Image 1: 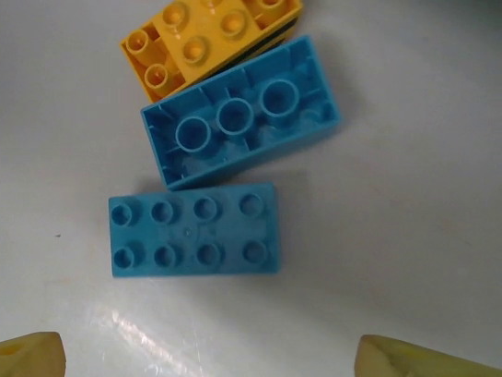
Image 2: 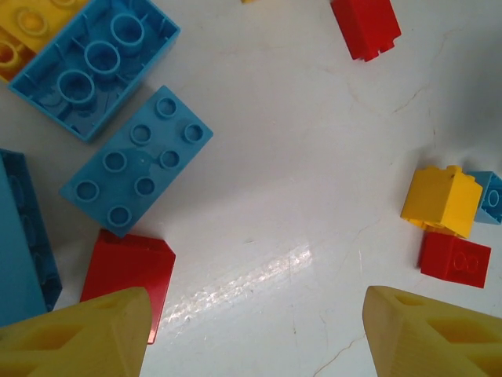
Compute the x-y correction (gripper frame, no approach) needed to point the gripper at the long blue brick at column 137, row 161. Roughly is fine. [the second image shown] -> left 5cm; up 2cm
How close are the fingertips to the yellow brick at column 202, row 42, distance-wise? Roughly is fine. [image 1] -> 10cm
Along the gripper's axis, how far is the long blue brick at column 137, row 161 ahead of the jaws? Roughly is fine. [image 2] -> 5cm
